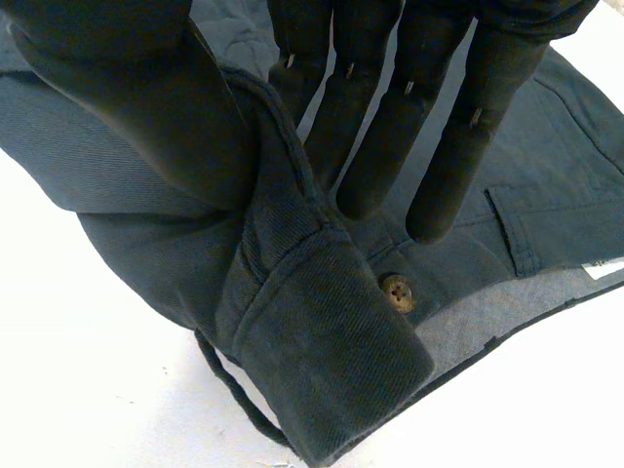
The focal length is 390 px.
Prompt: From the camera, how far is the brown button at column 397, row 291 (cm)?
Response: 18.1 centimeters

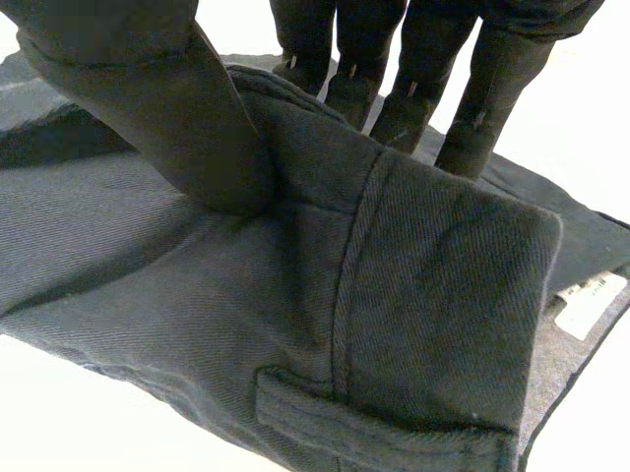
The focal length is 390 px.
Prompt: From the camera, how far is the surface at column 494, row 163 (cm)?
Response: 34.1 centimeters

